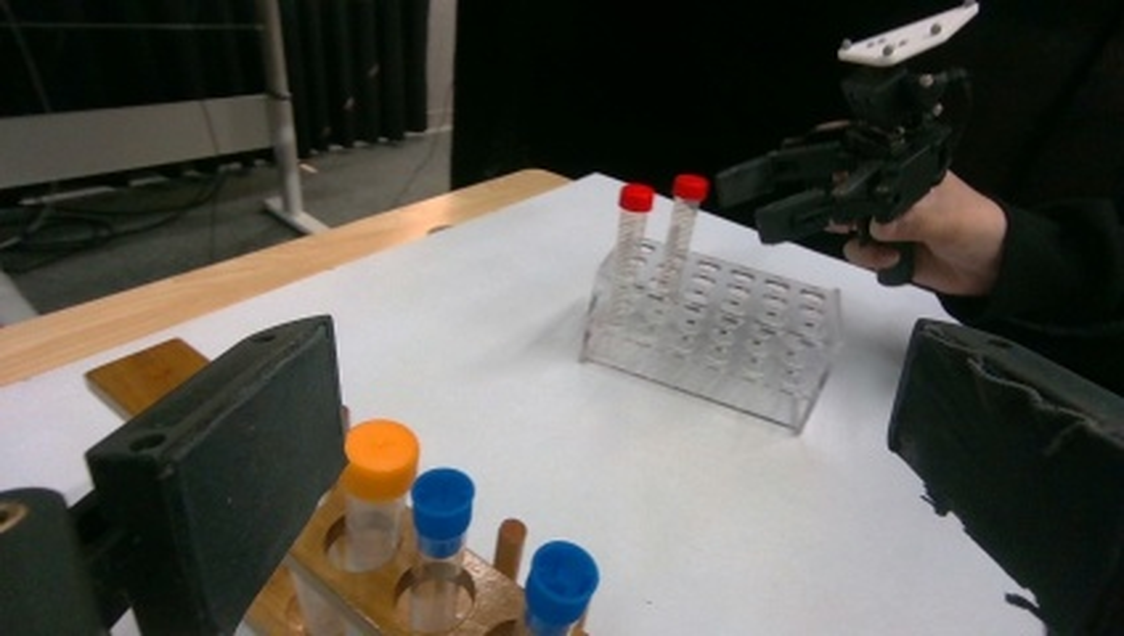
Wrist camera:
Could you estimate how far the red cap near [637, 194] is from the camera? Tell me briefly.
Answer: Looks like 345 mm.
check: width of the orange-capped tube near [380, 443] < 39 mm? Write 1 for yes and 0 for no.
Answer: 1
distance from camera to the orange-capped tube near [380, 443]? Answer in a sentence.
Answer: I'd say 155 mm.
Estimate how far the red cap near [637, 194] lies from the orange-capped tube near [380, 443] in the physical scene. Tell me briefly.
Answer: Approximately 238 mm.
